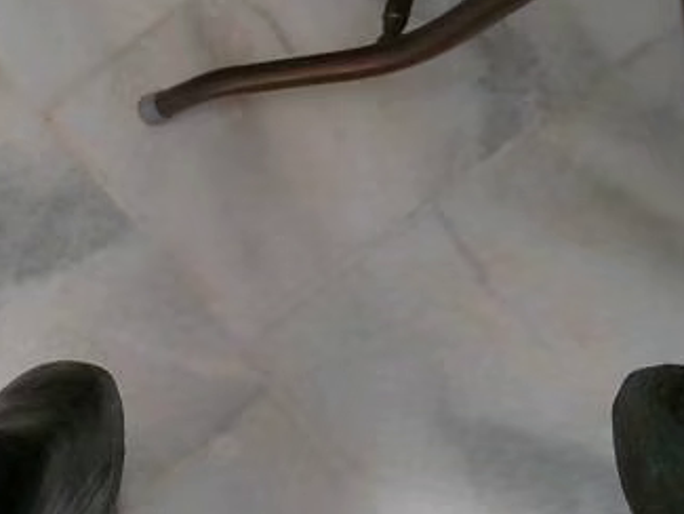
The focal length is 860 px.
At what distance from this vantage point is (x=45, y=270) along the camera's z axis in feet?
2.282

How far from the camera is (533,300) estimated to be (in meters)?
0.688

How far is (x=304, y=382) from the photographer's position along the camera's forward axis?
0.668m

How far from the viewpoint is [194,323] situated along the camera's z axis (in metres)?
0.681

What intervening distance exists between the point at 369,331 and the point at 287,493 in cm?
14.3

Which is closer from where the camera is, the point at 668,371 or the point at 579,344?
the point at 668,371

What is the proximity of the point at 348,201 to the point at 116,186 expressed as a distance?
0.197 m

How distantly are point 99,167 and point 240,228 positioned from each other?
136 millimetres

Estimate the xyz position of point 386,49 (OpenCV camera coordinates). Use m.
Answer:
(0.027, -0.132, 0.565)

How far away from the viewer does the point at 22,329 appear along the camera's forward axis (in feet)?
2.236

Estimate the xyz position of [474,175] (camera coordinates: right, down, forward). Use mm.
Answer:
(106, -64, 716)

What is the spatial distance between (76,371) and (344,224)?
0.610 meters

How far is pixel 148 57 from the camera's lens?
751 millimetres

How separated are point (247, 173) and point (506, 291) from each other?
0.760 feet

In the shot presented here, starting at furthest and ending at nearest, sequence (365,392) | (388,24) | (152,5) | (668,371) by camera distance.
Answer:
(152,5)
(365,392)
(388,24)
(668,371)

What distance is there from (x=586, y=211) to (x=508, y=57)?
0.146 m

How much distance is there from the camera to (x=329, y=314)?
68.3cm

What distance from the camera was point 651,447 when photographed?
0.306ft

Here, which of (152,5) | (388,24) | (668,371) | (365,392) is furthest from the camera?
(152,5)

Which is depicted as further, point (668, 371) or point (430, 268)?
point (430, 268)

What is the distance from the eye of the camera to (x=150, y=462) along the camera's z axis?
0.649 m

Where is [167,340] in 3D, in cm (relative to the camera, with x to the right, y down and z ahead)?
(-14.2, 6.8, 67.8)

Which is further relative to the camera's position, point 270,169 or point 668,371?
point 270,169
